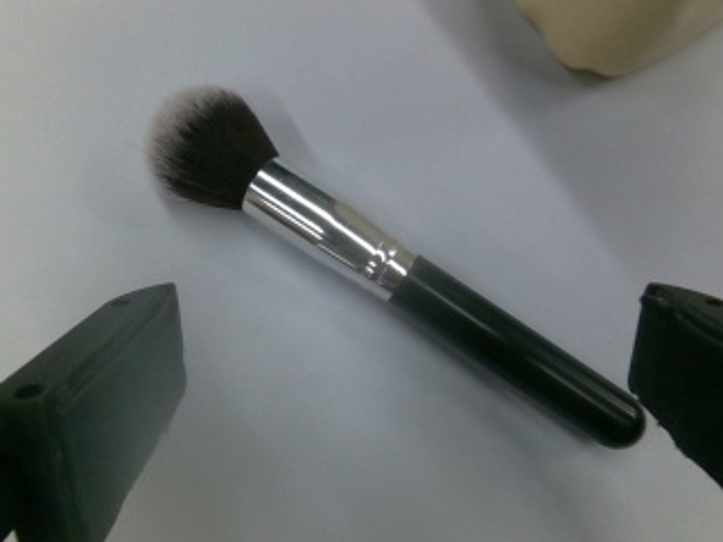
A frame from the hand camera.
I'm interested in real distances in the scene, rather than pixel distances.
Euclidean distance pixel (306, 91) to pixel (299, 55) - 14 millimetres
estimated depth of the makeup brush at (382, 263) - 137 millimetres
